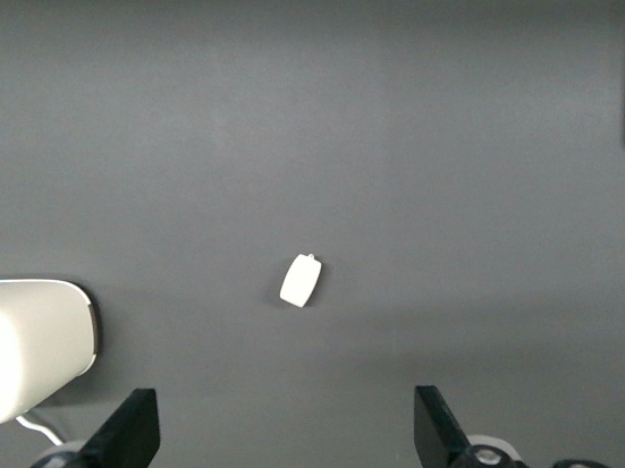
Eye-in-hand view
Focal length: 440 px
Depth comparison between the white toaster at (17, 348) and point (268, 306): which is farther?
point (268, 306)
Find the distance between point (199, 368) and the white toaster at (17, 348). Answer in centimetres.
around 22.6 centimeters
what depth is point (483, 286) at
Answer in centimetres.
around 58.4 centimeters
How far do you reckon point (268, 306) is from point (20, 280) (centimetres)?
around 33.8 centimeters
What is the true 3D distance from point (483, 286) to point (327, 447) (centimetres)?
around 31.1 centimeters
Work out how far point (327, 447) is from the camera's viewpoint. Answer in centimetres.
around 60.6 centimeters
